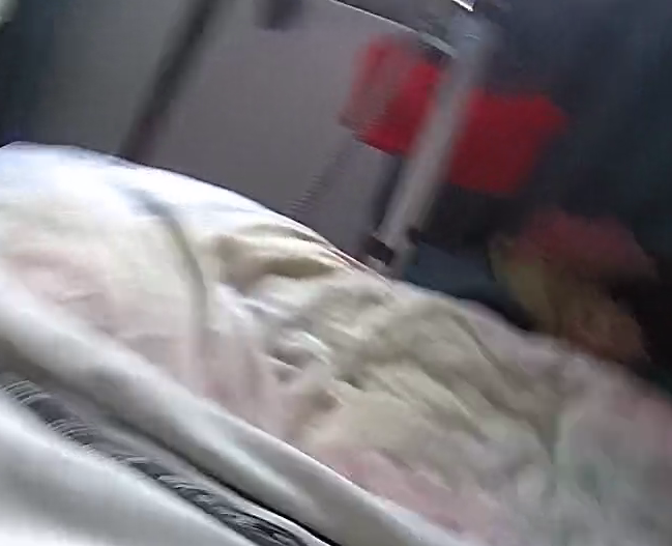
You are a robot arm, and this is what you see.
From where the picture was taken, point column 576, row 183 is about 1.7 meters away.
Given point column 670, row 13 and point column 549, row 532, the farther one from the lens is point column 670, row 13.
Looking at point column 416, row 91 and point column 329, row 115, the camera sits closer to point column 416, row 91.
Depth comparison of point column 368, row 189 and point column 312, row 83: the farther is point column 312, row 83.
